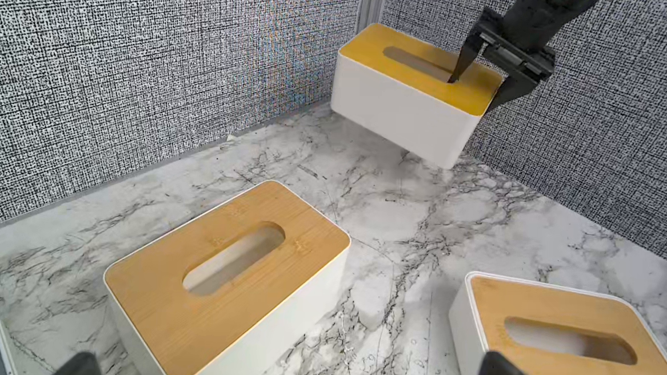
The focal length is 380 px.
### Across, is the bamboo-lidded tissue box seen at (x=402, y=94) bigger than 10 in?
No.

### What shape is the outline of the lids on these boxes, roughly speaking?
Rectangular

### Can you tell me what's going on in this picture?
A black robotic gripper holds a white box with a yellowish slotted lid above a marble-patterned surface, where two similar boxes with wooden lids sit.

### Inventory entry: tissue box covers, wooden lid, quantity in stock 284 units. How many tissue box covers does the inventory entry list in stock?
284 units

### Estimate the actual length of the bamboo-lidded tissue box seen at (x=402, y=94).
It measures roughly 7.8 in.

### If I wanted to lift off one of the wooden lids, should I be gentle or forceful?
Gentle

